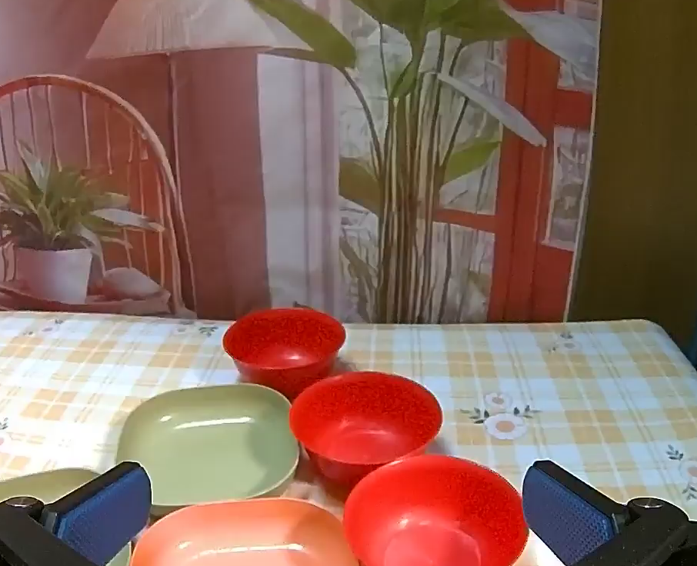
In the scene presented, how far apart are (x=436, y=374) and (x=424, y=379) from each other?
0.055 ft

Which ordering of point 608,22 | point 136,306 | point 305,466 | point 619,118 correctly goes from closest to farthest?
point 305,466 → point 608,22 → point 619,118 → point 136,306

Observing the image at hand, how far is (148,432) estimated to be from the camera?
1.556 feet

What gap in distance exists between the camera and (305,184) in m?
0.709

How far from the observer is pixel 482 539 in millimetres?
362

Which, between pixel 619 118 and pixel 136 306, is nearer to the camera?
pixel 619 118

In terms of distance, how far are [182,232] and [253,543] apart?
48.7cm

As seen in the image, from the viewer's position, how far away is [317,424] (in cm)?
46.7

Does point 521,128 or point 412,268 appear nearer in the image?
point 521,128

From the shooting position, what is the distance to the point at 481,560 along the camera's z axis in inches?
13.84

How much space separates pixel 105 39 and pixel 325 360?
0.495 m

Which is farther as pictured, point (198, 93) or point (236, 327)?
point (198, 93)

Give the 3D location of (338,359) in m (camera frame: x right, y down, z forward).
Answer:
(-0.010, 0.082, 0.616)

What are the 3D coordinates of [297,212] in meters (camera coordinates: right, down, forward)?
(-0.065, -0.090, 0.727)

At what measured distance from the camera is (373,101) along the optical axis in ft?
2.143

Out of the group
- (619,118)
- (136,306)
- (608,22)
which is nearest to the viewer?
(608,22)

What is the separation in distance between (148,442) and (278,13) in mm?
488

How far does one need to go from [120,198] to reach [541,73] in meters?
0.563

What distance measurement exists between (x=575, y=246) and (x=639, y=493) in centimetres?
36.1

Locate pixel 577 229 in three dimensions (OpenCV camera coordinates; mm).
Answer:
(288, -71, 684)

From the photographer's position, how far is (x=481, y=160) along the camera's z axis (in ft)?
2.180

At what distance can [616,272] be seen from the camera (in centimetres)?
72.7

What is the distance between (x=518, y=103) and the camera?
630 mm
